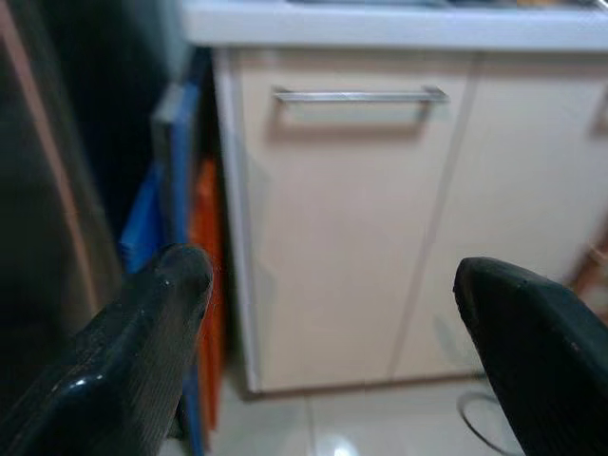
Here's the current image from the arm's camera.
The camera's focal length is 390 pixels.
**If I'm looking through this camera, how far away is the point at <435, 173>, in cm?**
About 54.2 cm.

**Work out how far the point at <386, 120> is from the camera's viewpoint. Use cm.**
About 48.0 cm.

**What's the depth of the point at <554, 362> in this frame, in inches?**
About 2.6 in.

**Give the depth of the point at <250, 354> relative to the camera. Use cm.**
About 73.4 cm.

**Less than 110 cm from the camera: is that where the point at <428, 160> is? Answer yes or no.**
Yes.

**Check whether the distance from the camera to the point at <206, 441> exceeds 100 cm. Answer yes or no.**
No.

